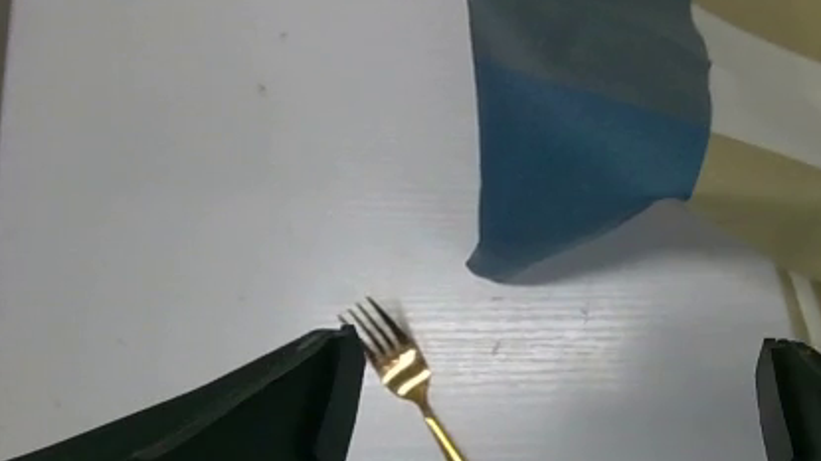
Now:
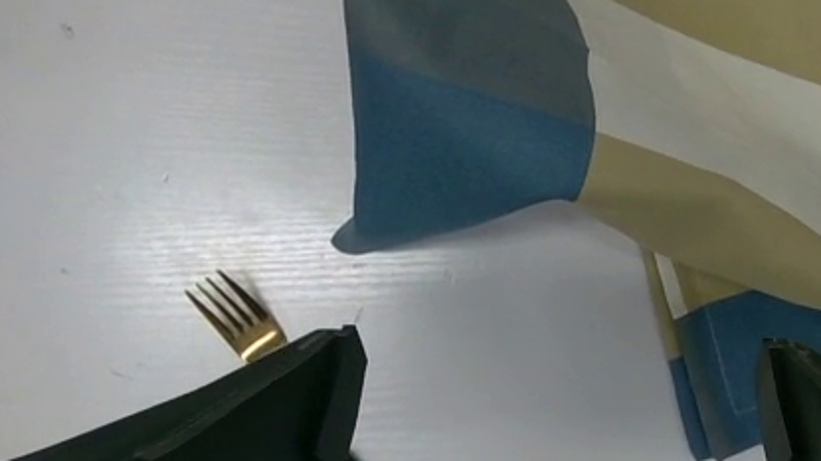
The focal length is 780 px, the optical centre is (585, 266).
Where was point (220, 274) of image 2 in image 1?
[369, 300]
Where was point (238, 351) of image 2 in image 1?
[380, 375]
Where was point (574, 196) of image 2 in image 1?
[687, 195]
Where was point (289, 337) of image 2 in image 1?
[430, 366]
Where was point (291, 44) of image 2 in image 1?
[445, 93]
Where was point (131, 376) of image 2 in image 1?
hidden
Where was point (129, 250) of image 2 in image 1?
[296, 281]
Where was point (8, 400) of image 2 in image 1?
hidden
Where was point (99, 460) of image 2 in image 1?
on the gripper
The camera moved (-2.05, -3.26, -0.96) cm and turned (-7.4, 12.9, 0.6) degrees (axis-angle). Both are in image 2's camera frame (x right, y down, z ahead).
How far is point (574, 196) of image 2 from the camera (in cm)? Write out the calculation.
Match in image 1: (687, 195)
Lens distortion: small
Corrected for the turn = (687, 195) rotated by (7.4, -12.9, -0.6) degrees = (509, 92)
Shift in y = 92 − 196 = -104 px
Pixels from centre = 92 − 266 = -174 px
Depth = (focal length × move down − pixels from centre × move ahead) / shift = (780 × (-3.26) − (-174) × (-0.96)) / (-104) = (-2542.8 − 167.04) / (-104) = -2709.84 / (-104) = 26.1 cm
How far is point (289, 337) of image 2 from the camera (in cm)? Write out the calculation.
Match in image 1: (430, 366)
Lens distortion: small
Corrected for the turn = (430, 366) rotated by (7.4, -12.9, -0.6) degrees = (238, 271)
Shift in y = 271 − 337 = -66 px
Pixels from centre = 271 − 266 = 5 px
Depth = (focal length × move down − pixels from centre × move ahead) / shift = (780 × (-3.26) − 5 × (-0.96)) / (-66) = (-2542.8 − (-4.8)) / (-66) = -2538 / (-66) = 38.5 cm
